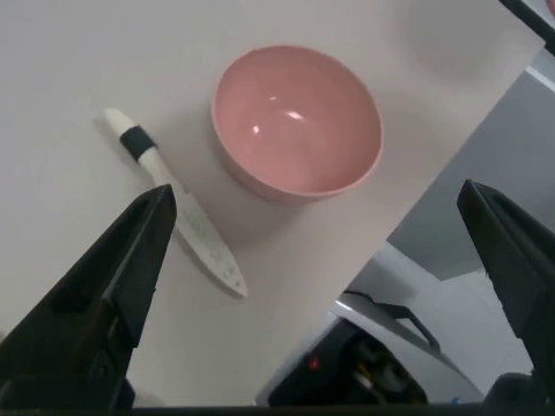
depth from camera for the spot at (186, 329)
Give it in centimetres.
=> 29.7
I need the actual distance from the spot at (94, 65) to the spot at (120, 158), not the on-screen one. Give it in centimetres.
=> 11.1
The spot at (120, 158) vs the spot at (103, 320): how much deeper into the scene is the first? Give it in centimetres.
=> 26.4
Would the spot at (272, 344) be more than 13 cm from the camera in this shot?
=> yes
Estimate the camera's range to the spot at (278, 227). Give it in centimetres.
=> 35.2
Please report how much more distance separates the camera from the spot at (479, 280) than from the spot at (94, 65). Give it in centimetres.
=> 86.0
